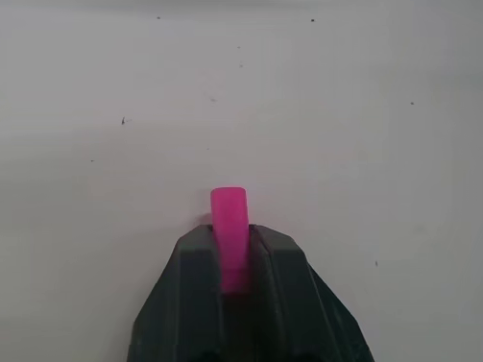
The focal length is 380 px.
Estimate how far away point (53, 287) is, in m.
0.094
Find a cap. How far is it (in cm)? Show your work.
Location: (230, 229)
Opposite edges: (228, 188), (233, 293)
Size in the image = sqrt((233 - 228)^2 + (293 - 188)^2) = 105 px
Physical size ≈ 2.6 cm
Distance = focal length * physical size / size in the image = 380 * 2.6 / 105 = 9.4 cm
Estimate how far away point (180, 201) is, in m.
0.113
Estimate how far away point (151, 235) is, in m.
0.105
